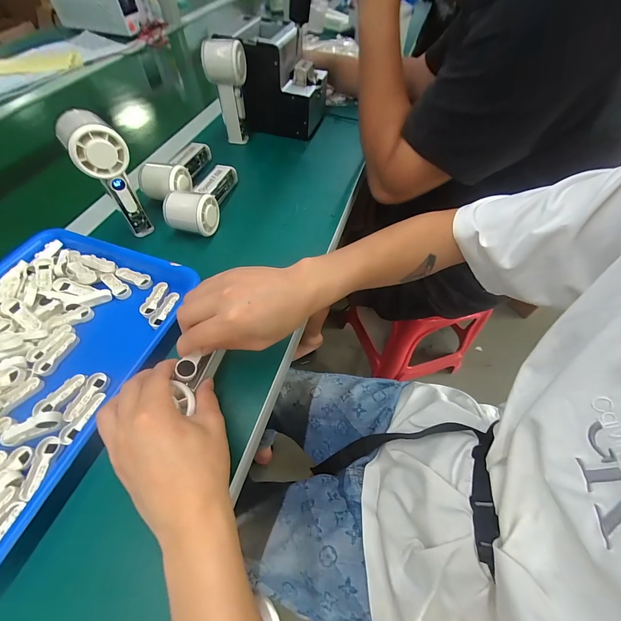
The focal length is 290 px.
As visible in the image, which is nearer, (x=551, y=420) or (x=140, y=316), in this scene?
(x=551, y=420)

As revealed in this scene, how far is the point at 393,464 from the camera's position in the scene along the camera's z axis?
421 mm

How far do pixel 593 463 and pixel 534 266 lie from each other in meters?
0.170

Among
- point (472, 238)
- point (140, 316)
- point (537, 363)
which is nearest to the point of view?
point (537, 363)

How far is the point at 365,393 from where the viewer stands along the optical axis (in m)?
0.492

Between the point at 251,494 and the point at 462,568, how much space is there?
0.308 meters

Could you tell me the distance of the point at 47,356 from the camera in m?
0.321

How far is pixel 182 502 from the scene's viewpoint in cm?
18.7

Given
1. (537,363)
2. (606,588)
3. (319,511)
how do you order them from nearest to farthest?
(606,588), (537,363), (319,511)

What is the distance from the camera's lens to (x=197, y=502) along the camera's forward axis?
18.7 centimetres

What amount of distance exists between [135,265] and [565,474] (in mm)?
498

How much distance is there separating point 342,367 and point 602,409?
906 millimetres

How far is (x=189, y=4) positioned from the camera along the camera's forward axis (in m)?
1.225

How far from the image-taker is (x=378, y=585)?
1.098ft

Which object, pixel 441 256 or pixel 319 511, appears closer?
pixel 441 256

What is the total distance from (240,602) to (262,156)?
1.995ft

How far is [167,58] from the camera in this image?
3.419 ft

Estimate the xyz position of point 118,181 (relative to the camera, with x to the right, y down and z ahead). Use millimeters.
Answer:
(-242, -162, 370)

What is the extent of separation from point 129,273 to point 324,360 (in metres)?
0.823

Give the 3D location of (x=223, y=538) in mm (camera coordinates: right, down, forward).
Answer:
(-53, 140, 181)

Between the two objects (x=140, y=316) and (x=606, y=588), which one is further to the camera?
(x=140, y=316)

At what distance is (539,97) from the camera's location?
12.88 inches

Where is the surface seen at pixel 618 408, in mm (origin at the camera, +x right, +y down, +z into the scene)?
(220, 70, 209)
